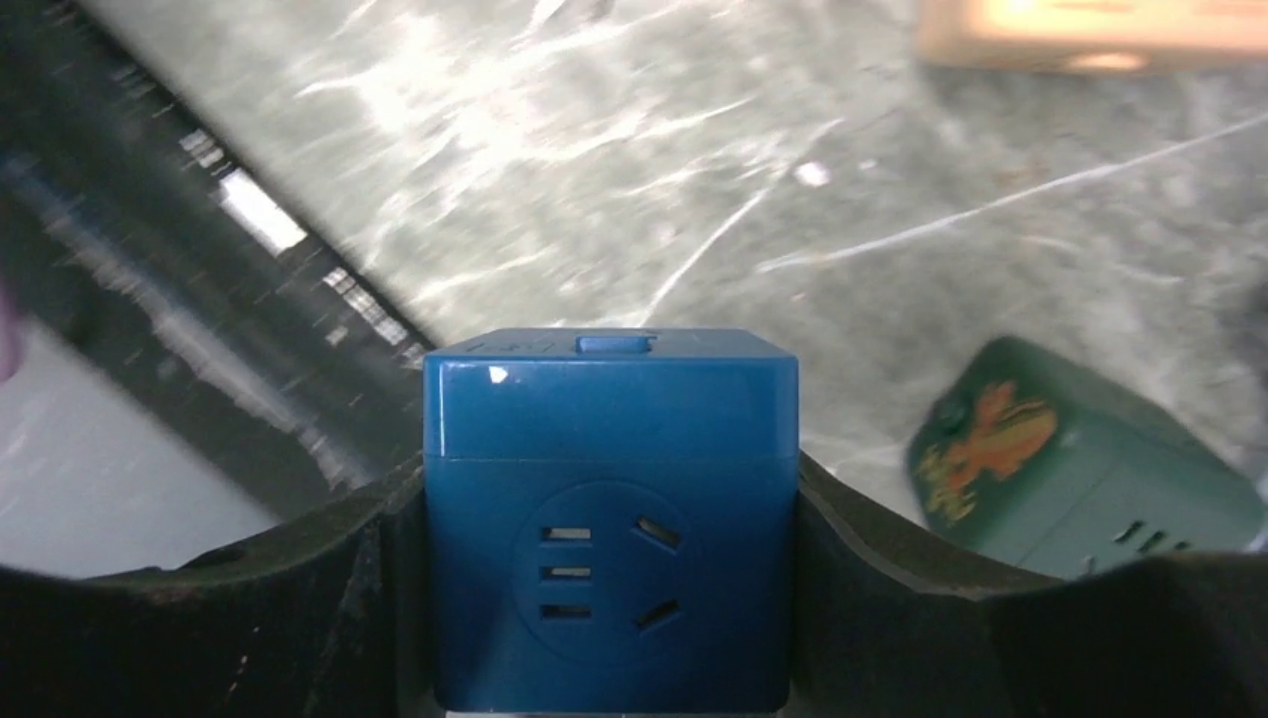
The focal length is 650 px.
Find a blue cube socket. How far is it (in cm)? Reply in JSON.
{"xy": [610, 450], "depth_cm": 9.6}
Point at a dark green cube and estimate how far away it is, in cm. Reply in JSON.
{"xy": [1077, 485], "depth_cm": 15.0}
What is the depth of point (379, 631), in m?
0.081
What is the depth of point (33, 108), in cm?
21.8
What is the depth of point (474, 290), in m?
0.223
